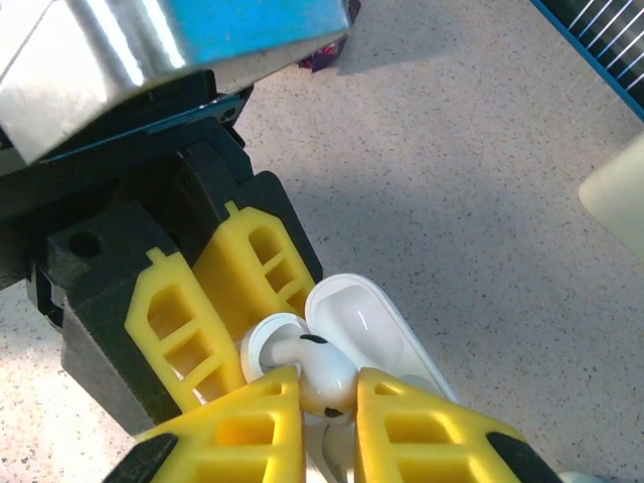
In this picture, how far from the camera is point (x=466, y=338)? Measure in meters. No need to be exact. 0.33 m.
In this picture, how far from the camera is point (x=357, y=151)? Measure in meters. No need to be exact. 0.39 m.
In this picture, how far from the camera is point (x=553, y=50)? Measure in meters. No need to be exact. 0.48 m.
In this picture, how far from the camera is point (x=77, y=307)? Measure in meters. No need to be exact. 0.08 m.
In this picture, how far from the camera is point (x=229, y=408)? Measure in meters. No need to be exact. 0.07 m.
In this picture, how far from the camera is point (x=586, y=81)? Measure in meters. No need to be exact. 0.47 m.
